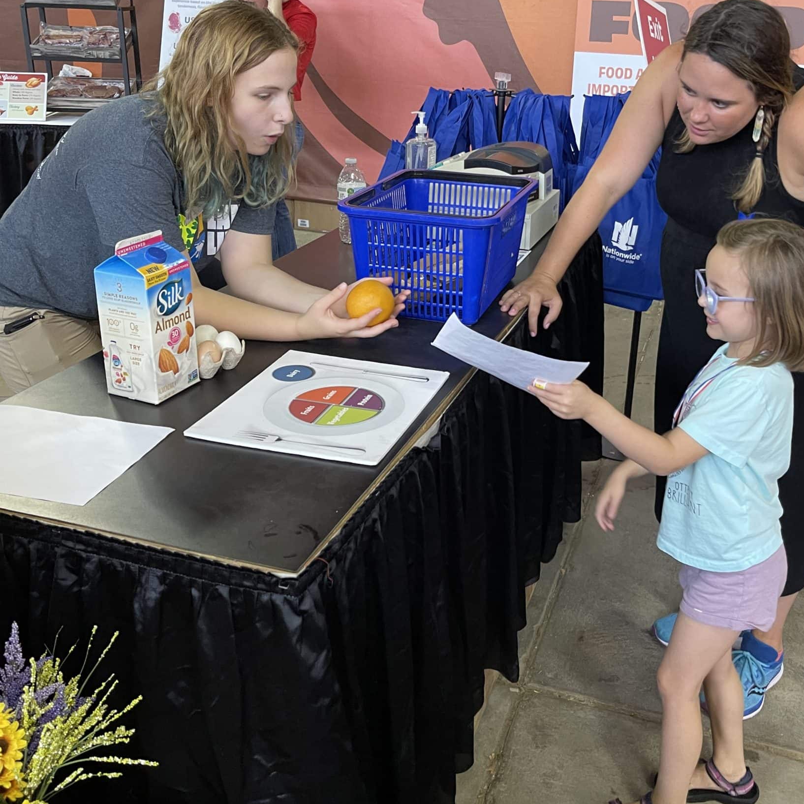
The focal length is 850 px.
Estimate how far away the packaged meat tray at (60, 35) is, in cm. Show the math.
Edges: (34, 43), (94, 26)
Actual size ≈ 34.0 cm
Size in pixels = √((94 - 34)² + (43 - 26)²) = 62 px
Depth = focal length × actual size / size in pixels = 850 × 34.0 / 62 = 466.1 cm
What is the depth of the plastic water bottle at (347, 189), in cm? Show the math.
Edges: (360, 169), (340, 239)
Actual size ≈ 22.6 cm
Size in pixels = √((360 - 340)² + (239 - 169)²) = 73 px
Depth = focal length × actual size / size in pixels = 850 × 22.6 / 73 = 263.2 cm
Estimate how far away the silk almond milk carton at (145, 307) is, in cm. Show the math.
Edges: (139, 235), (157, 405)
Actual size ≈ 26.2 cm
Size in pixels = √((157 - 139)² + (405 - 235)²) = 171 px
Depth = focal length × actual size / size in pixels = 850 × 26.2 / 171 = 130.2 cm
